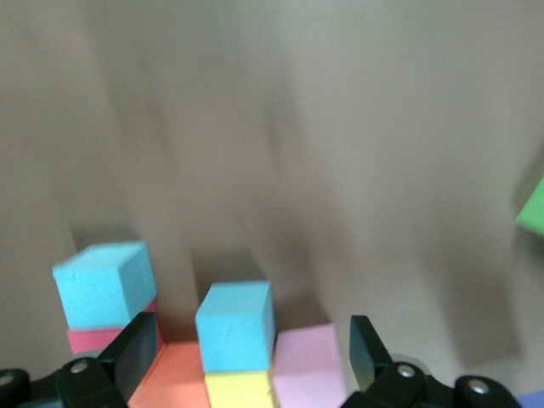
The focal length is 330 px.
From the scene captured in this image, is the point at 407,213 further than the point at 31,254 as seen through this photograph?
No

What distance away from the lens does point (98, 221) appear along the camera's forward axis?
335 mm

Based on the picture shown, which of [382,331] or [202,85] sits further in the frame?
[382,331]

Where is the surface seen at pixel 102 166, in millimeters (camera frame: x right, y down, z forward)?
(-168, -40, 319)

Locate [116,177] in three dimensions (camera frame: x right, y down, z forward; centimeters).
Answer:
(-15.5, -3.0, 32.1)

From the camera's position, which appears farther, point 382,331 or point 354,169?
point 382,331

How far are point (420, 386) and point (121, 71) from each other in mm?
321

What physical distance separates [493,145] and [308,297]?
221 millimetres

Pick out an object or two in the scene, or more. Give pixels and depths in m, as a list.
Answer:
- light blue block (235,325): 0.284 m

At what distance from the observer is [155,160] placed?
12.35 inches

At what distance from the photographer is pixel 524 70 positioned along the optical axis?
0.889 ft

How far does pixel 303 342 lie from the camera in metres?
0.328

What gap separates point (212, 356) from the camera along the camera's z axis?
0.965 ft

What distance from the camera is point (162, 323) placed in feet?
1.180

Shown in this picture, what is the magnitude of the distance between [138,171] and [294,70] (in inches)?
6.83

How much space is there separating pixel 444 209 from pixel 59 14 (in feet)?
1.273

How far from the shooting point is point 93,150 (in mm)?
316

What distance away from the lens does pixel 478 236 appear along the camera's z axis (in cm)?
30.8
